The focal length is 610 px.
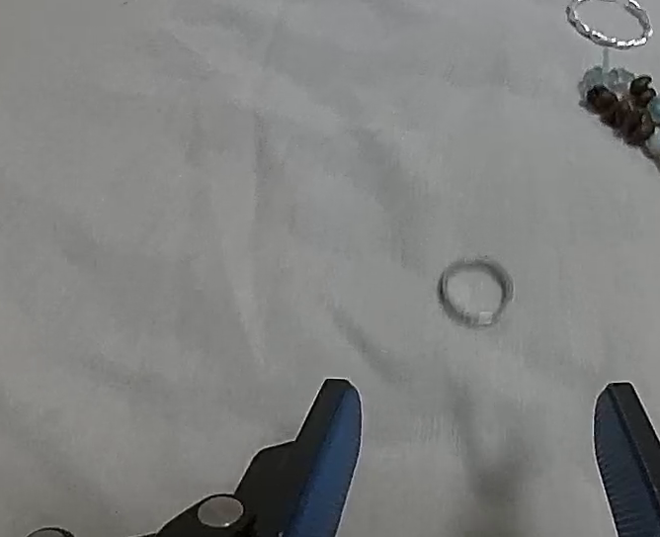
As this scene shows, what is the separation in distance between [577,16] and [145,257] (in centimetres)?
19.1

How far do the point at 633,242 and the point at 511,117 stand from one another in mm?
60

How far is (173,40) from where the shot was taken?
22.8cm

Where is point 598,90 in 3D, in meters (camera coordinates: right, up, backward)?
(0.093, 0.063, -0.194)

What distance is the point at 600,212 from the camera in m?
0.17

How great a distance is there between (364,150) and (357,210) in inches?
0.90

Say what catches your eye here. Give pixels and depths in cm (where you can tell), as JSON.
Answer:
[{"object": "grey bed sheet", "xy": [69, 158], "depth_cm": 20.1}, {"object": "thin silver hoop", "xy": [610, 20]}, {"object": "small ring", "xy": [476, 292]}]

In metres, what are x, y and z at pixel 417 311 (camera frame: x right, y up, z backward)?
(0.023, -0.011, -0.163)

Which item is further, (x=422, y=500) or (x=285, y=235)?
(x=285, y=235)

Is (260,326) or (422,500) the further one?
(260,326)

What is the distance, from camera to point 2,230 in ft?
0.62

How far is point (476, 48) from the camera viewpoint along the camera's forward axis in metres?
0.21

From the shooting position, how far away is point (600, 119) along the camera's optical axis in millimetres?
192

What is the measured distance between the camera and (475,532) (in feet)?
0.44

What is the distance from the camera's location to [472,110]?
19.8 centimetres

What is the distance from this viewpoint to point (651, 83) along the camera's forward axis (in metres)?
0.20

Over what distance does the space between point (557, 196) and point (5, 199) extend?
18.8cm

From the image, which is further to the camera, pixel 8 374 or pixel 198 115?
pixel 198 115
